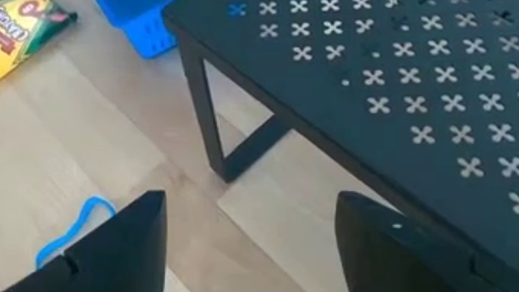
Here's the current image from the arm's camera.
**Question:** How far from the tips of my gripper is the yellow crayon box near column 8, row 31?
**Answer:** ~0.357m.

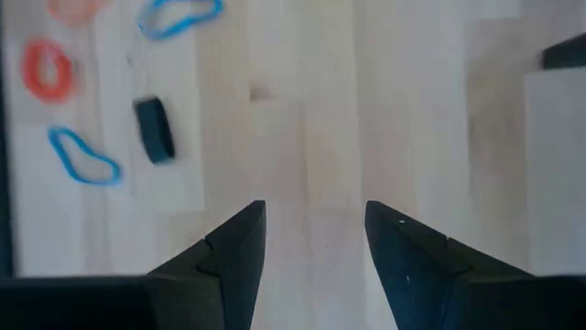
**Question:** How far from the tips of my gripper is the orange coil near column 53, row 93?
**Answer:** ~0.295m.

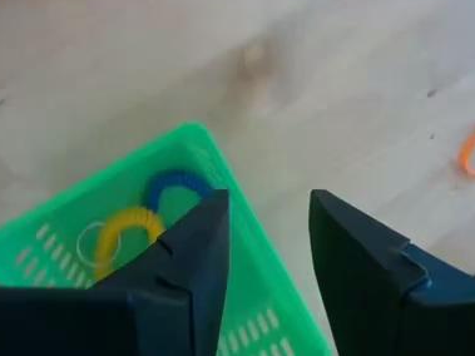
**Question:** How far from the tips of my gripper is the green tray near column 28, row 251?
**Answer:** ~0.147m.

